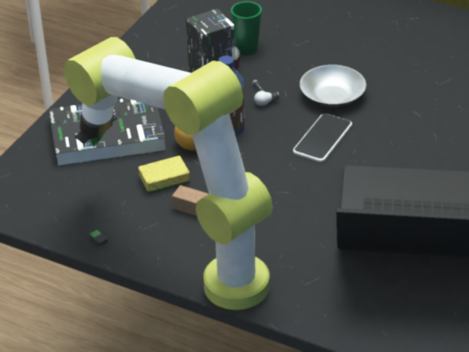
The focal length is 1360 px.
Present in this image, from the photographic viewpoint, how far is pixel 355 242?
8.189ft

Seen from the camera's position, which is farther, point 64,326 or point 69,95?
point 64,326

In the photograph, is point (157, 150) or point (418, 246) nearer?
point (418, 246)

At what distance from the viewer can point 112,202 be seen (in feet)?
8.745

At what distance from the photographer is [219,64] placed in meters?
2.257

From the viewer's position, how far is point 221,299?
242.0cm

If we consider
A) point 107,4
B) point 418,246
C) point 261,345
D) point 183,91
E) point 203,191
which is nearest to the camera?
point 183,91

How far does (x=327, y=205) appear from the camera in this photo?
2643mm

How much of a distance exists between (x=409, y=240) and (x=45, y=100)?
6.720 feet

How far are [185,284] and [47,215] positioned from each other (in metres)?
0.337

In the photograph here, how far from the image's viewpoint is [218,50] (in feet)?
9.181

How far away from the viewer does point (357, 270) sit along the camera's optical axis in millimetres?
2502

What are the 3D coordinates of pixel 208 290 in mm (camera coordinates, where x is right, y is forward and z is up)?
(-47, 2435, -204)

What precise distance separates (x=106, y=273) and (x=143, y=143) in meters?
0.349

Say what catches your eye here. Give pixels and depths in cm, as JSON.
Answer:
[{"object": "cup", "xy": [246, 26], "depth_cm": 298.1}, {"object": "book", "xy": [116, 142], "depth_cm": 275.8}]

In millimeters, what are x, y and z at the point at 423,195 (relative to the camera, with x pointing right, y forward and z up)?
(367, 2641, -38)

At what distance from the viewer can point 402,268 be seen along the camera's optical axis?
2505 mm

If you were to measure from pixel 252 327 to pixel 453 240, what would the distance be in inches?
15.42
